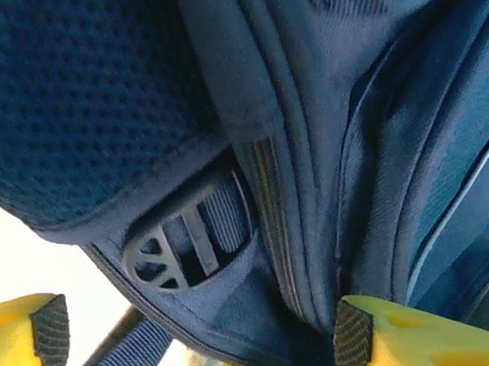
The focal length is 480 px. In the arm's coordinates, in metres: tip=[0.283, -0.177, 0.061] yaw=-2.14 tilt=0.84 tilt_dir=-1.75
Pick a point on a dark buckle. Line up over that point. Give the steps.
Dark buckle: pixel (181, 249)
Where the gripper would land: (97, 269)
Error right in the picture ~ 0.019 m
Error up in the picture ~ 0.003 m
Picture right, in the arm's axes = (cos(yaw), sin(yaw)) = (cos(-2.14), sin(-2.14)) = (-0.539, -0.842)
Picture up, in the arm's axes = (-sin(yaw), cos(yaw)) = (0.842, -0.539)
Move = error right * picture right + error up * picture up = 0.019 * (-0.539, -0.842) + 0.003 * (0.842, -0.539) = (-0.008, -0.018) m
Target = tip + move = (0.283, -0.177) + (-0.008, -0.018) = (0.275, -0.195) m
Distance to move = sqrt((-0.008)**2 + (-0.018)**2) = 0.01970 m
Lined up before moving (within 0.02 m)? 0.01970 < 0.02, so yes
